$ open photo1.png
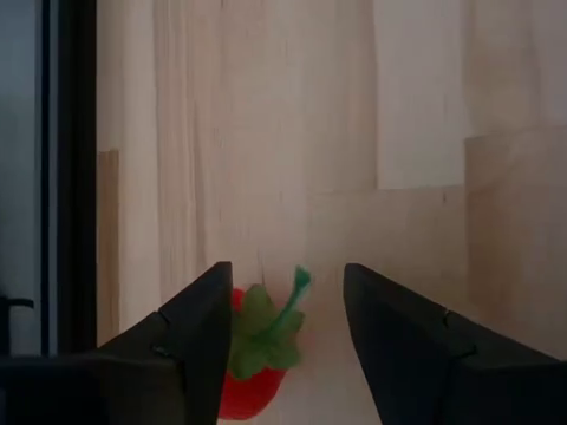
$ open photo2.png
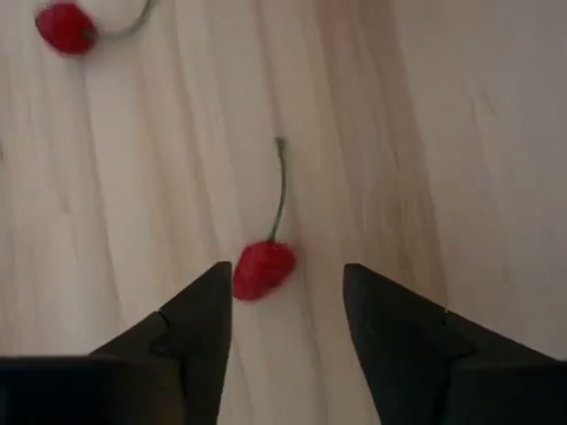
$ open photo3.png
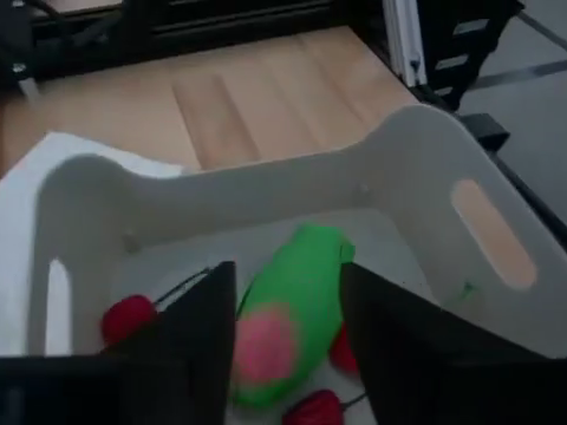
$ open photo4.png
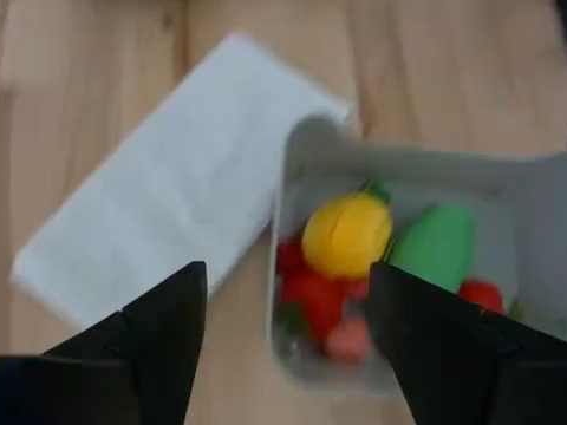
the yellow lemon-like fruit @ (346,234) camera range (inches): 8.9
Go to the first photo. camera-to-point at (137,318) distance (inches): 6.4
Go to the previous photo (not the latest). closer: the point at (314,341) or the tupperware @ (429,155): point at (314,341)
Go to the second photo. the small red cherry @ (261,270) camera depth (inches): 5.7
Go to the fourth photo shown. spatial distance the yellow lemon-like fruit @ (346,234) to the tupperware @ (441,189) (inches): 4.2
